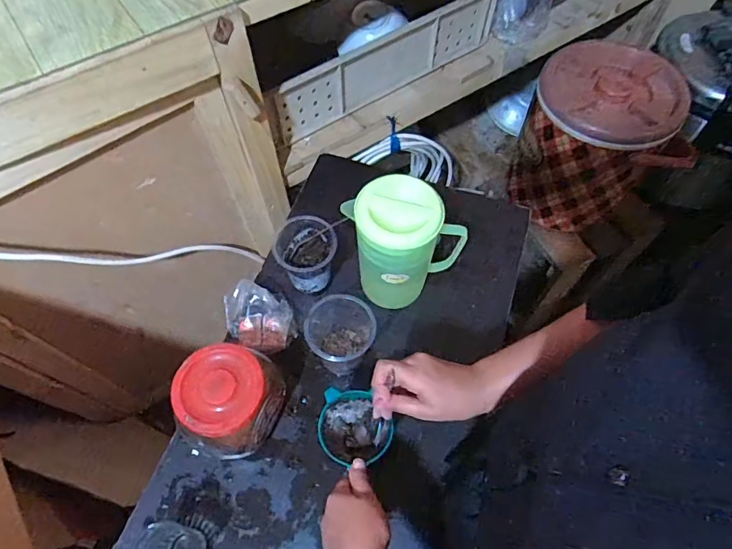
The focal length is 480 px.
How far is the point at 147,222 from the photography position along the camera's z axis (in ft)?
2.761

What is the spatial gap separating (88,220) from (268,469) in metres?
0.482

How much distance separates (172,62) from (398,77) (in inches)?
19.13

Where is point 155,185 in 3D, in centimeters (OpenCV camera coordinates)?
(-35.5, -15.0, 80.0)

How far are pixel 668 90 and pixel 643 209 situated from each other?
0.349m

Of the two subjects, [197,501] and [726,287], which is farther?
[726,287]

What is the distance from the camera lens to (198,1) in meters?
0.626

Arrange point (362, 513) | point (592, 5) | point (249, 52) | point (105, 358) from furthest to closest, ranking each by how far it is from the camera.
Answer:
1. point (592, 5)
2. point (105, 358)
3. point (249, 52)
4. point (362, 513)

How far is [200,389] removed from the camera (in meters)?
0.542

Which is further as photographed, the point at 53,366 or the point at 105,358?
the point at 105,358

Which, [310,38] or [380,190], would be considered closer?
[380,190]

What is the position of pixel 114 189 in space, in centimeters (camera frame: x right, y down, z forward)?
(-40.0, -13.5, 75.3)

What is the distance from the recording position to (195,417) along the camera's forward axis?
0.529 meters

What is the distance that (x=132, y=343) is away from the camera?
1.038 metres

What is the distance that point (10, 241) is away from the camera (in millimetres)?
693

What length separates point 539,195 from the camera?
1.048 m

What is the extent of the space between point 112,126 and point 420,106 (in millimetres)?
616

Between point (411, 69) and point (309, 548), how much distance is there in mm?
867

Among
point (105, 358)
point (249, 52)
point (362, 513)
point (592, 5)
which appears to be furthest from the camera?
point (592, 5)

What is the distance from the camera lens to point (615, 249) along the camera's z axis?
1.093 m

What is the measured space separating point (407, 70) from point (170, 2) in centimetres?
49.5

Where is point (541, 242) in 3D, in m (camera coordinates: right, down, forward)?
(0.413, -0.075, 1.118)

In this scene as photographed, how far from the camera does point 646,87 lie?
2.981 ft
